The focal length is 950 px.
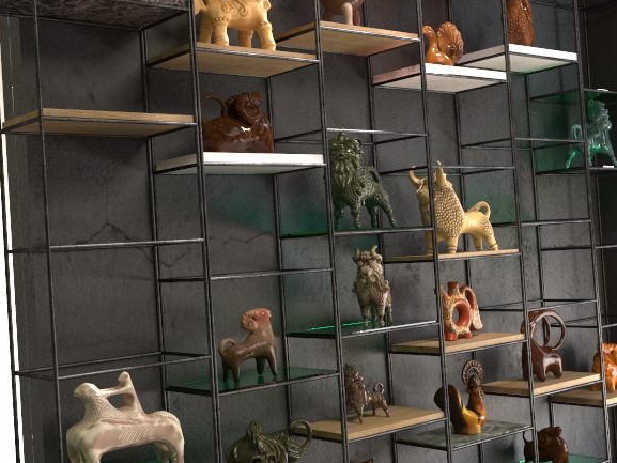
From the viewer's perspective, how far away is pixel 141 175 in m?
2.91

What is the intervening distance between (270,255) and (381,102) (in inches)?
32.1

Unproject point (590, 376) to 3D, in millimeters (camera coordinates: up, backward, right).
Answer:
(-603, -3988, 1169)

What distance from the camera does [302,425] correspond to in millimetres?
3268

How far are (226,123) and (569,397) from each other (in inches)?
85.0

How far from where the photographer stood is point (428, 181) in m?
3.39

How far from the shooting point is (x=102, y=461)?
276 centimetres

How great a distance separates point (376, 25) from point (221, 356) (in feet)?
4.90

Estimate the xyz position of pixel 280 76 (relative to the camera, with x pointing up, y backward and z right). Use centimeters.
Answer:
(54, -331, -10)

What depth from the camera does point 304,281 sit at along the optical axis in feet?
10.9

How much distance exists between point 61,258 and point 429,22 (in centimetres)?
189

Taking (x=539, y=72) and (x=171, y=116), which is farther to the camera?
(x=539, y=72)

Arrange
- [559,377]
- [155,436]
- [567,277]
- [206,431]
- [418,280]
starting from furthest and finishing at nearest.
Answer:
[567,277] → [559,377] → [418,280] → [206,431] → [155,436]

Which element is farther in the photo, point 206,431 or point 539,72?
point 539,72

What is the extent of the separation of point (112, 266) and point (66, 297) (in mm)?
178

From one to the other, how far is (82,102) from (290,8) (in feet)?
3.04

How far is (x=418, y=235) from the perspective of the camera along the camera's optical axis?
373 centimetres

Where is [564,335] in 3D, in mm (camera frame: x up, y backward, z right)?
(-433, -4010, 1066)

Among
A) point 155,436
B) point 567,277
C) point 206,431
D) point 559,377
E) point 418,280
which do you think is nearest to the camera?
point 155,436

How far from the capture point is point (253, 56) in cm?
288

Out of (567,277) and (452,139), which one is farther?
(567,277)

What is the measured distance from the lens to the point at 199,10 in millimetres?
2917

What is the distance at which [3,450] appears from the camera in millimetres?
2631
